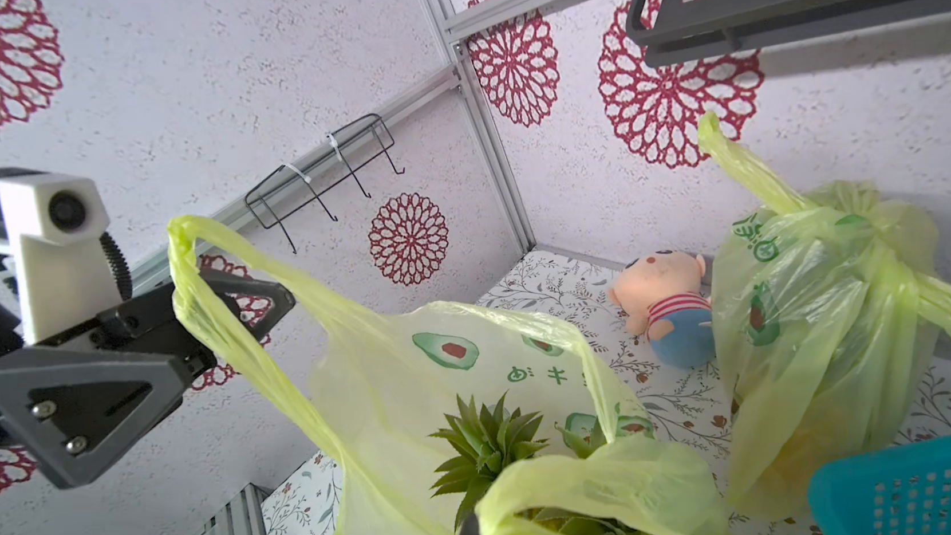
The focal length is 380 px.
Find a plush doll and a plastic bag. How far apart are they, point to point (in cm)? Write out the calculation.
Plush doll: at (656, 286), depth: about 51.8 cm
Plastic bag: at (832, 303), depth: about 26.9 cm
Offset across the image: about 3.5 cm
Depth offset = 51.8 - 26.9 = 24.9 cm
Total distance = sqrt(offset across the image^2 + depth offset^2) = sqrt(3.5^2 + 24.9^2) = 25.1 cm
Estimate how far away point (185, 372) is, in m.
0.201
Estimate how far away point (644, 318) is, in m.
0.516
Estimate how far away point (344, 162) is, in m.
0.630
